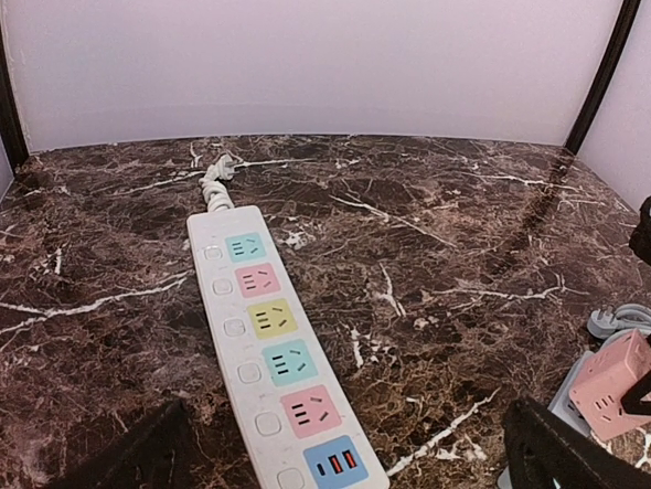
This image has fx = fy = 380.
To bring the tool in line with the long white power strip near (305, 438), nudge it left.
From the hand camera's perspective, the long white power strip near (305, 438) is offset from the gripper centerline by 13.2 centimetres down.
